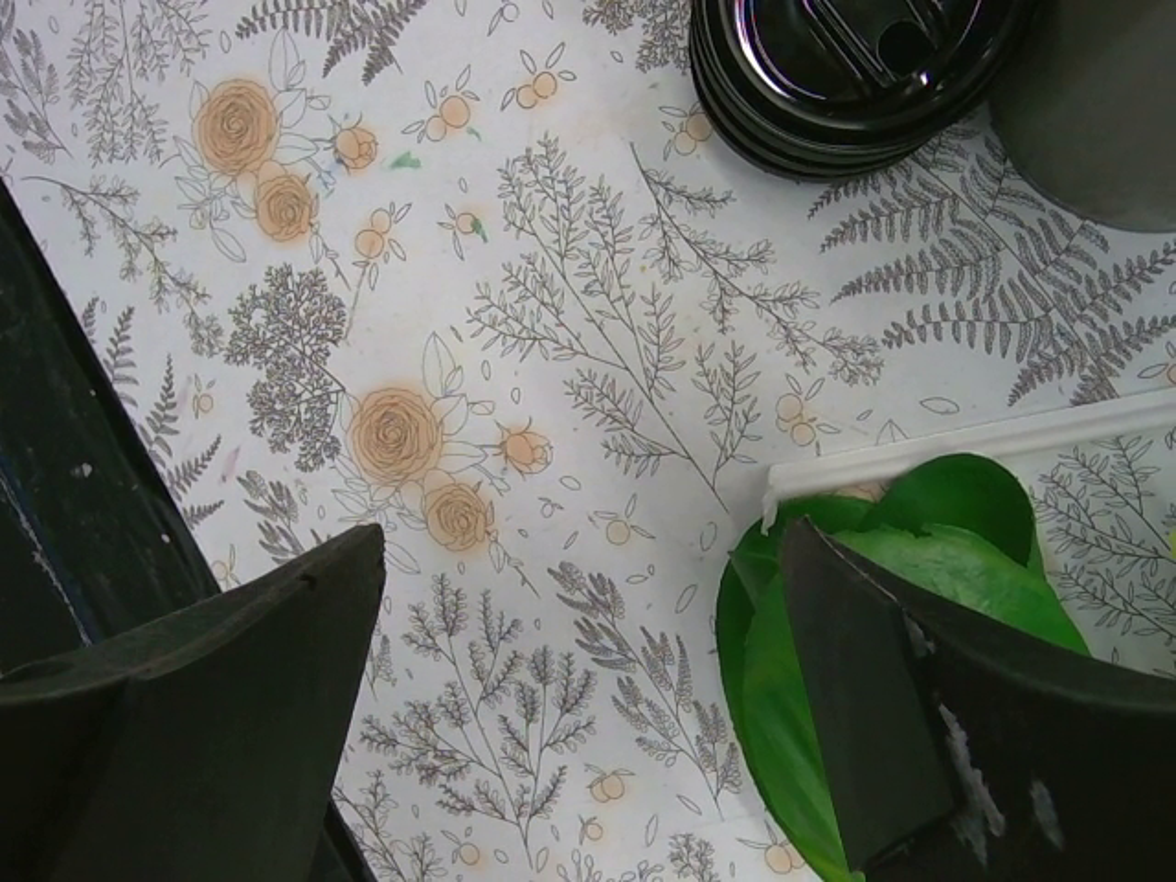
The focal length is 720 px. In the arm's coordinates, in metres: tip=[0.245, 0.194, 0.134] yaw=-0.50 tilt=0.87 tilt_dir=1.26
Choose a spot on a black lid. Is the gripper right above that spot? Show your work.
Black lid: pixel (818, 87)
Going straight down, the gripper lands at: (659, 494)
Error right in the image ≈ 0.052 m
Error up in the image ≈ 0.122 m
Image right, in the arm's axes = (cos(yaw), sin(yaw)) = (cos(-0.50), sin(-0.50)) = (0.878, -0.479)
Image up, in the arm's axes = (-sin(yaw), cos(yaw)) = (0.479, 0.878)
Move = error right × image right + error up × image up = 0.052 × (0.878, -0.479) + 0.122 × (0.479, 0.878) = (0.104, 0.082) m
Goal = tip + move = (0.245, 0.194) + (0.104, 0.082) = (0.349, 0.276) m
Length of the move = √(0.104² + 0.082²) = 0.132 m
Lined up (within 0.02 m)? 0.132 ≥ 0.02, so no
